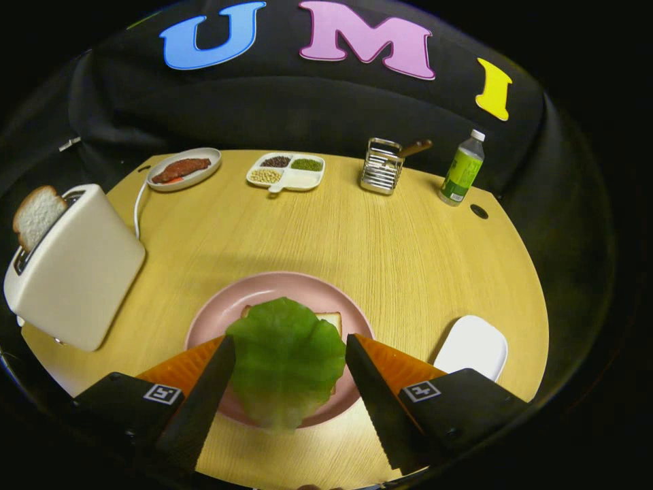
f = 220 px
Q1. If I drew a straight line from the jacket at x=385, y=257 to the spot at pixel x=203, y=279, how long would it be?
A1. I can't see the jacket here.

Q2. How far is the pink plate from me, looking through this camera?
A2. Around 259 mm

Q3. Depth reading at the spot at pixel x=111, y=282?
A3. Around 189 mm

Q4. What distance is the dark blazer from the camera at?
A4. I can't see the dark blazer here.

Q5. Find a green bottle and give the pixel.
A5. x=463, y=171

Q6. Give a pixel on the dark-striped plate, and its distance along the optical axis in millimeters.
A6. No dark-striped plate in view, so I can't say.

